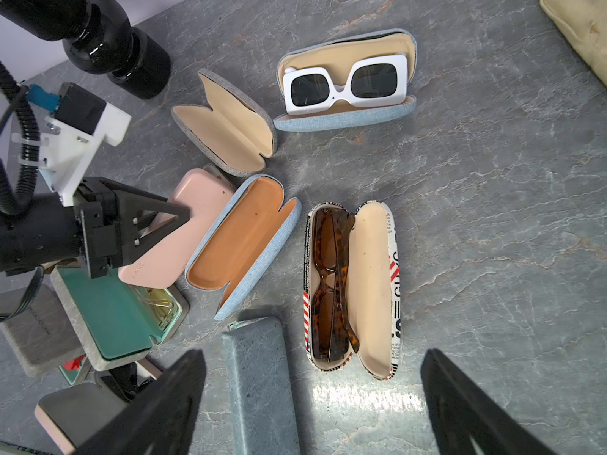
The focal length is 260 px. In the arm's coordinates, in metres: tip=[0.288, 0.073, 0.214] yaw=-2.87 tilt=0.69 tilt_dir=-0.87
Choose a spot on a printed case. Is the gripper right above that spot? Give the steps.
Printed case: at (373, 284)
Where the gripper would land: (367, 303)
Offset right in the image ≈ 0.007 m
Offset up in the image ≈ 0.017 m
Image right, in the arm's axes = (cos(yaw), sin(yaw)) = (cos(-2.87), sin(-2.87)) = (-0.963, -0.268)
Image up, in the arm's axes = (-sin(yaw), cos(yaw)) = (0.268, -0.963)
Move = offset right * image right + offset up * image up = 0.007 * (-0.963, -0.268) + 0.017 * (0.268, -0.963) = (-0.002, -0.018) m
Target = tip + move = (0.288, 0.073) + (-0.002, -0.018) = (0.286, 0.055) m
Length of the move = sqrt((-0.002)^2 + (-0.018)^2) = 0.018 m
Lined up (within 0.02 m)? 0.018 < 0.02, so yes
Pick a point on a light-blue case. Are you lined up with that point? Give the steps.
Light-blue case: at (342, 117)
Where the gripper would land: (367, 303)
Offset right in the image ≈ -0.017 m
Offset up in the image ≈ 0.175 m
Image right, in the arm's axes = (cos(yaw), sin(yaw)) = (cos(-2.87), sin(-2.87)) = (-0.963, -0.268)
Image up, in the arm's axes = (-sin(yaw), cos(yaw)) = (0.268, -0.963)
Move = offset right * image right + offset up * image up = -0.017 * (-0.963, -0.268) + 0.175 * (0.268, -0.963) = (0.063, -0.164) m
Target = tip + move = (0.288, 0.073) + (0.063, -0.164) = (0.351, -0.091) m
Length of the move = sqrt(0.063^2 + (-0.164)^2) = 0.176 m
Lined up (within 0.02 m)? 0.176 >= 0.02, so no
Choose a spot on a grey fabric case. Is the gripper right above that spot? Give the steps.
Grey fabric case: at (228, 121)
Where the gripper would land: (367, 303)
Offset right in the image ≈ -0.191 m
Offset up in the image ≈ 0.224 m
Image right, in the arm's axes = (cos(yaw), sin(yaw)) = (cos(-2.87), sin(-2.87)) = (-0.963, -0.268)
Image up, in the arm's axes = (-sin(yaw), cos(yaw)) = (0.268, -0.963)
Move = offset right * image right + offset up * image up = -0.191 * (-0.963, -0.268) + 0.224 * (0.268, -0.963) = (0.244, -0.165) m
Target = tip + move = (0.288, 0.073) + (0.244, -0.165) = (0.532, -0.092) m
Length of the move = sqrt(0.244^2 + (-0.165)^2) = 0.295 m
Lined up (within 0.02 m)? 0.295 >= 0.02, so no
